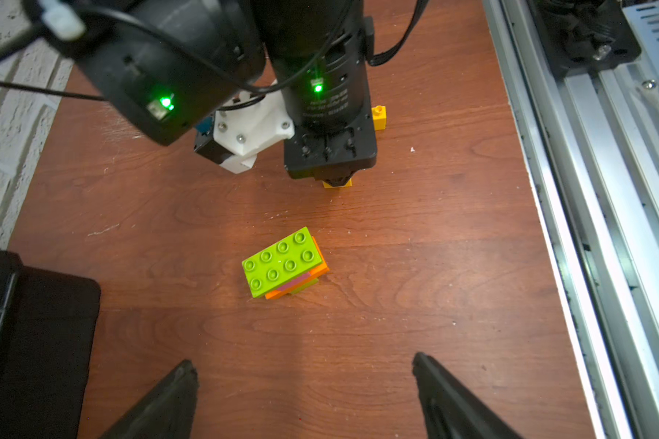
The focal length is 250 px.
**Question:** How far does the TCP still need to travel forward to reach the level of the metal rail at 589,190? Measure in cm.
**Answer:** Estimated 15.8 cm.

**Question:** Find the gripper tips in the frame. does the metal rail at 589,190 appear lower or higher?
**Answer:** In the frame, the metal rail at 589,190 appears higher than the gripper tips.

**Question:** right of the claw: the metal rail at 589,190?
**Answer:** Yes

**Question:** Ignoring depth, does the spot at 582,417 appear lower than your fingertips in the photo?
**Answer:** Yes.

